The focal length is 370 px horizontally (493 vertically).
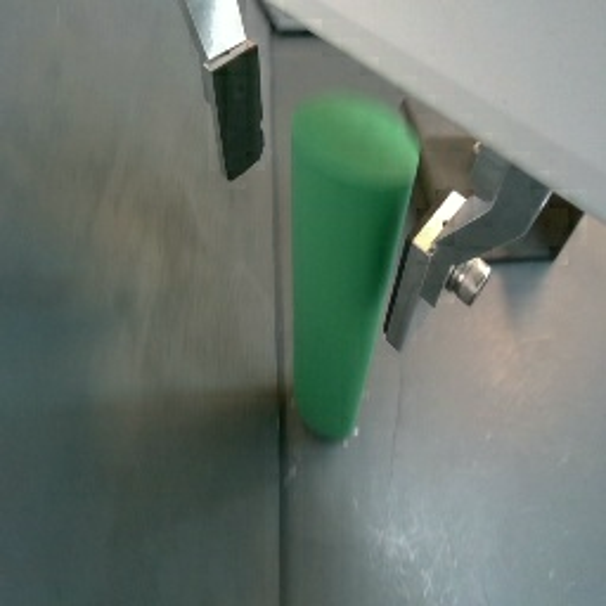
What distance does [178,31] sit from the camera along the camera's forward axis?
298mm

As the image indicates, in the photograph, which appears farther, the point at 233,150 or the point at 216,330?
the point at 216,330

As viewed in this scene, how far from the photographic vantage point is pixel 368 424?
0.230 metres

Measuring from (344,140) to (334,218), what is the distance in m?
0.018

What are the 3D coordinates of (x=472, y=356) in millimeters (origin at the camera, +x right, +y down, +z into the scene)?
(121, 27, 252)

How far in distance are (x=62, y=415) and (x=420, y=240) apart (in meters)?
0.137

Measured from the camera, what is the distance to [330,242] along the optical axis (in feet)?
0.410

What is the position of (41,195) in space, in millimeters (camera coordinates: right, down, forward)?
(-114, -36, 164)

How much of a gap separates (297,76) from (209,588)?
1.265ft

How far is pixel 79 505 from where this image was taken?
13.3 centimetres

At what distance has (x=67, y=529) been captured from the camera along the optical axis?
12.8 centimetres

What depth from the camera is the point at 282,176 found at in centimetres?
33.7

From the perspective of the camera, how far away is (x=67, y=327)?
0.151 meters

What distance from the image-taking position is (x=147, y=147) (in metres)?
0.224

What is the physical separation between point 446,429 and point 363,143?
0.166 m

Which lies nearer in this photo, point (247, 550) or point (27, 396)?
point (27, 396)

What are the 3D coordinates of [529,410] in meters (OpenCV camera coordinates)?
(0.149, 0.052, 0.234)

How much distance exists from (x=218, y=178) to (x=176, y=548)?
0.594 ft

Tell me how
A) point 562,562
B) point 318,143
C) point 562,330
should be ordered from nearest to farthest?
point 318,143 → point 562,562 → point 562,330

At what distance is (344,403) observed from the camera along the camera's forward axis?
19.6 cm

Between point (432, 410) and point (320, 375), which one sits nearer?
point (320, 375)

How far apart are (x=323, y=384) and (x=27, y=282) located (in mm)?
133

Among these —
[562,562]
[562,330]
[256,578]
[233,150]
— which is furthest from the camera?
[562,330]
